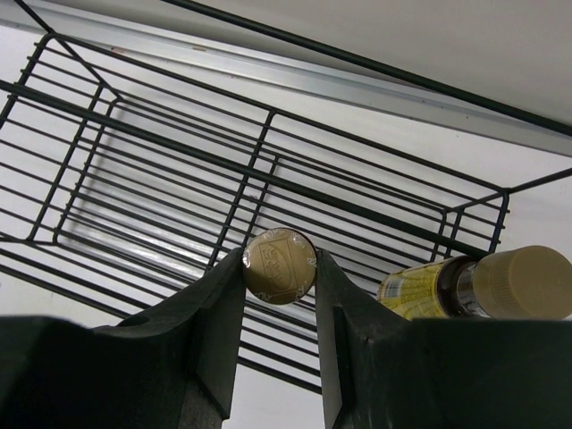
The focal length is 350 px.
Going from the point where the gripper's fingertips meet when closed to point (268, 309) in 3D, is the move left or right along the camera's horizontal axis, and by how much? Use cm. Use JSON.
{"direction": "left", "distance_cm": 2.3}

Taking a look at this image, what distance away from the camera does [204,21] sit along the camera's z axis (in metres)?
0.445

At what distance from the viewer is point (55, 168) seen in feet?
1.417

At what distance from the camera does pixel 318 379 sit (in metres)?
0.399

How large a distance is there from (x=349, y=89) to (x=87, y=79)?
0.338m

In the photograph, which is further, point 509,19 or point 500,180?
point 500,180

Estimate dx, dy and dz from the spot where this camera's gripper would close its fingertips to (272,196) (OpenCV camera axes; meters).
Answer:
(-0.021, -0.038, 0.277)

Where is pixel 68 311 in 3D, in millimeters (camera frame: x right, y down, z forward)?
(-266, 117, 408)

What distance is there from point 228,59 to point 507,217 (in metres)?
0.408

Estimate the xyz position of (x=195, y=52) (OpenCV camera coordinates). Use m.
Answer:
(-0.131, -0.212, 0.463)

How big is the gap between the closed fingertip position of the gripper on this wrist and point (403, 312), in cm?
11.2

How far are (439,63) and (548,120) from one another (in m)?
0.242

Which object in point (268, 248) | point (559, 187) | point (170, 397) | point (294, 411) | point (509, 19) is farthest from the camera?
point (559, 187)

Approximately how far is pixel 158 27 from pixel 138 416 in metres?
0.534

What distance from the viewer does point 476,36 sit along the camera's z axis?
0.336 meters

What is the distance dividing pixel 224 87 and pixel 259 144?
0.194 m

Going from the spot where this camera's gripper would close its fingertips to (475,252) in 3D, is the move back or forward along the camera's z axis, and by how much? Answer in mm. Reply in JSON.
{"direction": "forward", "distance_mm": 22}

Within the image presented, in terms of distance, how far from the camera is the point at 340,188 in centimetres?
42.9

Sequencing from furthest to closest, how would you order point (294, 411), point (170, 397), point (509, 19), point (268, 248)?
1. point (294, 411)
2. point (509, 19)
3. point (268, 248)
4. point (170, 397)

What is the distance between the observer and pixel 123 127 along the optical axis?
0.184m

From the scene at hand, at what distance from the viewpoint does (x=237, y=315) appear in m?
0.128

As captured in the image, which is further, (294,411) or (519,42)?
(294,411)

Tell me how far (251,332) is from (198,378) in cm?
34.3

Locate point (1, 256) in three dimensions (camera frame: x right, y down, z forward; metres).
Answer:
(-0.352, 0.054, 0.417)

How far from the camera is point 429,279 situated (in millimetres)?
188

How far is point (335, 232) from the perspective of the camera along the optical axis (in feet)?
1.379

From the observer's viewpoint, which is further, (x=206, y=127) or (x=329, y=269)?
(x=206, y=127)
